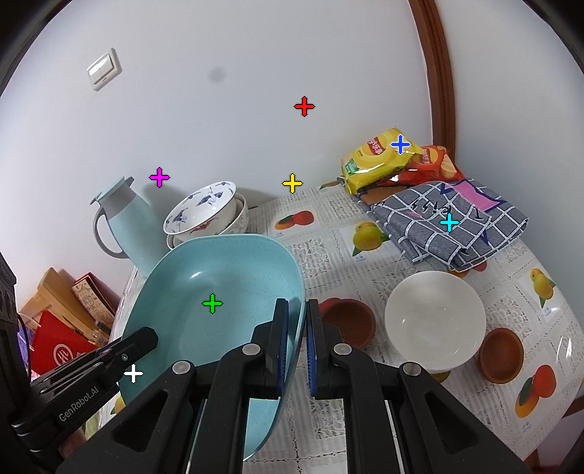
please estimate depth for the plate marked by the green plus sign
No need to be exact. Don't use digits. One hundred fifty-four millimetres.
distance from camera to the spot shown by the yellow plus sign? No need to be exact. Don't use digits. Five hundred sixty-two millimetres.
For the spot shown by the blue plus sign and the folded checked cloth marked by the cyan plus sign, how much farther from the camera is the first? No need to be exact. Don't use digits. Seventy-four millimetres.
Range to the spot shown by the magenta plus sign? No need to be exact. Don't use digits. Four hundred seventy millimetres.
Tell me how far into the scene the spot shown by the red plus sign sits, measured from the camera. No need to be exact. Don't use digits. Four hundred forty-six millimetres.
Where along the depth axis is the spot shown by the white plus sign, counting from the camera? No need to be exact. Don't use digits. One hundred fourteen millimetres.
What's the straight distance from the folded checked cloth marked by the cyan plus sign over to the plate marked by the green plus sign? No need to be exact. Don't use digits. Three hundred sixty-seven millimetres.
